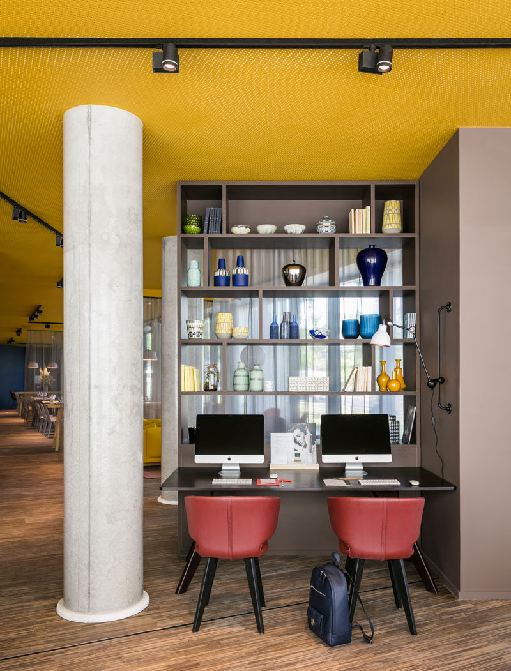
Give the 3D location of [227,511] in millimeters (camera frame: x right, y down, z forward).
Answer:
(-167, 1056, 3342)

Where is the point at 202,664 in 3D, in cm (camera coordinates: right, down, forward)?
(-29, 181, 305)

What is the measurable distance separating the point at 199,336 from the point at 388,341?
1.62 metres

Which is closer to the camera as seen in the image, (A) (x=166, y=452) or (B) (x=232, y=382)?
(B) (x=232, y=382)

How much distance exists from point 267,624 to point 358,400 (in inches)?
90.7

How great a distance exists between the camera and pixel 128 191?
3.69m

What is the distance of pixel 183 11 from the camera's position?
8.70 feet

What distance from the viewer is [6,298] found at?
12438 millimetres

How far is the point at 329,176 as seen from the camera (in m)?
4.88

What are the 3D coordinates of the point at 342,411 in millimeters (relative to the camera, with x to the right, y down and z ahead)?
(827, 721, 5273)

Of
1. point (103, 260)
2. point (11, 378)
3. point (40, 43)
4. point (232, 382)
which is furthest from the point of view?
point (11, 378)

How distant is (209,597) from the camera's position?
3.90 metres

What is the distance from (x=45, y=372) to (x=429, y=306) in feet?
68.7

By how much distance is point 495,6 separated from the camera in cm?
260

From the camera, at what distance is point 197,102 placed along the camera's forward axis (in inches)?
139

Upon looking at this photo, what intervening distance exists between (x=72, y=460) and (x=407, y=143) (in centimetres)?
329

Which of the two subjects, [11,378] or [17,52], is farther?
[11,378]

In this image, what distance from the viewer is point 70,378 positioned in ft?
11.7

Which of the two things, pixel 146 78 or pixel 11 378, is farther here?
pixel 11 378

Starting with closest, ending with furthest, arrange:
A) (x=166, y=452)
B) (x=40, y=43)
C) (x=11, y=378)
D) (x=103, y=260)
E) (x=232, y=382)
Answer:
1. (x=40, y=43)
2. (x=103, y=260)
3. (x=232, y=382)
4. (x=166, y=452)
5. (x=11, y=378)

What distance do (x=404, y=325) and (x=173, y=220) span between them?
116 inches

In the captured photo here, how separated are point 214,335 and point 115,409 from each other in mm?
1977

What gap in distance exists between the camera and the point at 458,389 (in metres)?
3.93
